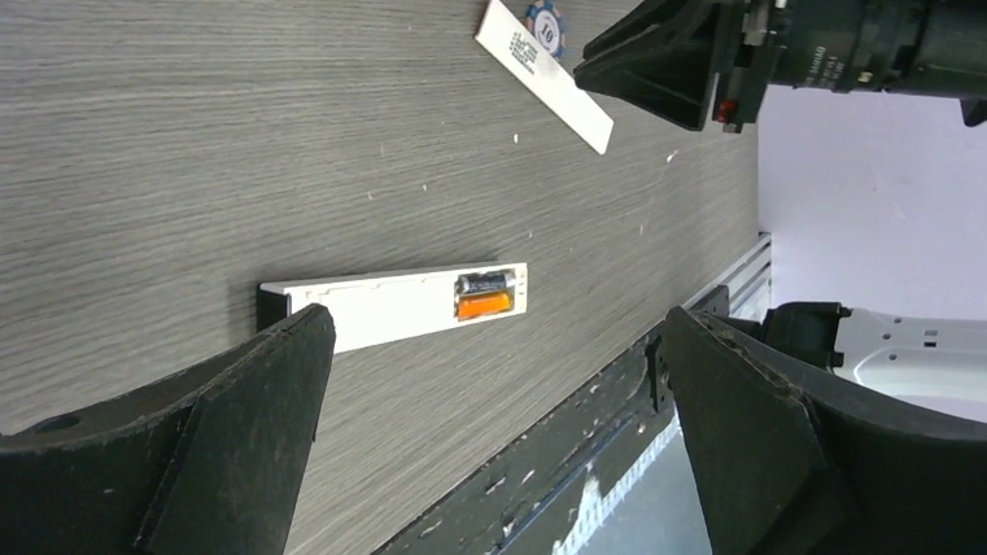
1. Would you need to slide right to line up with the orange battery at (479, 305)?
No
2. Please estimate how far the orange battery at (479, 305) lies ahead of the gripper tips along its pointing axis. Answer in inches. Leave out the unit.
3.3
3. What is the distance that the fingertips are from the white strip at (505, 36) in inches? Leave out the unit.
8.9
